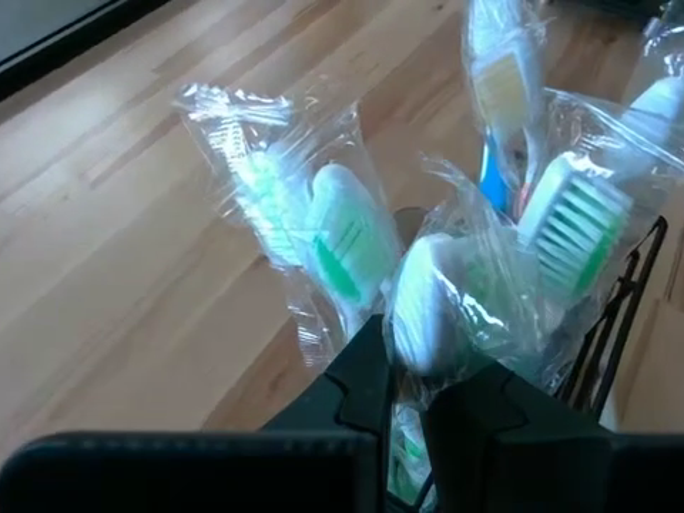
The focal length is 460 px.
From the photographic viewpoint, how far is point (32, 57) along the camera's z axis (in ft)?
1.327

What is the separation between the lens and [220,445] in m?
0.035

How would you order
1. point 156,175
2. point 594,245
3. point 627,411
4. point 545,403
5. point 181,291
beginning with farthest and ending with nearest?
point 156,175 → point 181,291 → point 627,411 → point 594,245 → point 545,403

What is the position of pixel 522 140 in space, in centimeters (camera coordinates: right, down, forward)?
(5.3, -3.4, 13.5)

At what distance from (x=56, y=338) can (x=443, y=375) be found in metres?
0.276

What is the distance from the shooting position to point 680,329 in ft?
0.893

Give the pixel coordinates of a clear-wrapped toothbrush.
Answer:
[426, 331]

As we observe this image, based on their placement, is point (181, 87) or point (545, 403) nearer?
point (545, 403)

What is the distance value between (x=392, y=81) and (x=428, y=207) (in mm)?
145

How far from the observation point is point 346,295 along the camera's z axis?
0.108m

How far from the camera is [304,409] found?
6.3 centimetres

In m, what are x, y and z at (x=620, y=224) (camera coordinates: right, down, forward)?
(0.062, -0.007, 0.100)

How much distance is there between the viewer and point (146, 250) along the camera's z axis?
311 mm

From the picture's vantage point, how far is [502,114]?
131mm

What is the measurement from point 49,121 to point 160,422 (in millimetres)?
279

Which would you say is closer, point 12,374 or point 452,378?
point 452,378

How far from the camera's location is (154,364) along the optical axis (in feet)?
0.875

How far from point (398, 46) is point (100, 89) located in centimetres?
27.1
